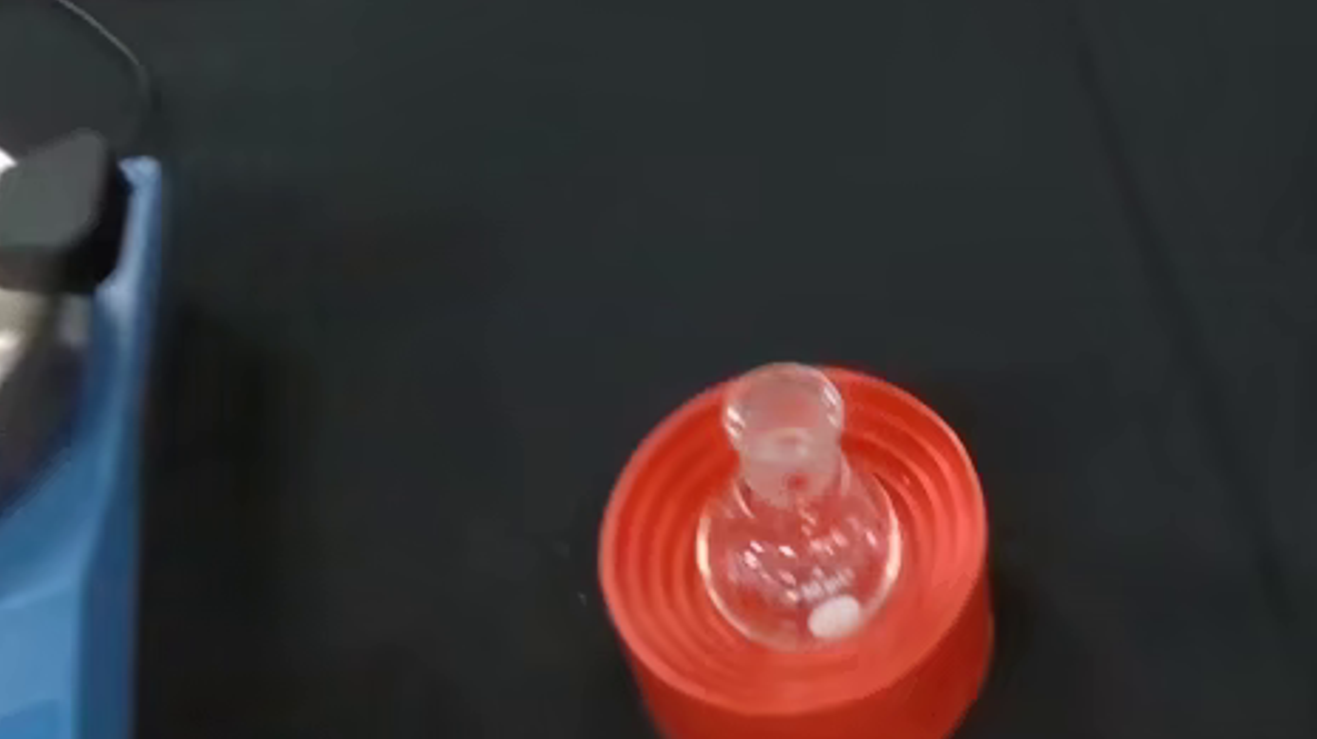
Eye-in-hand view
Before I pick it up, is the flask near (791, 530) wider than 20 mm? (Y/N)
Y
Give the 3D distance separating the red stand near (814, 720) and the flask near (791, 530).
approximately 4.2 cm
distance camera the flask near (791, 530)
approximately 40.6 cm
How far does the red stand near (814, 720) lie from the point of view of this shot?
approximately 39.2 cm
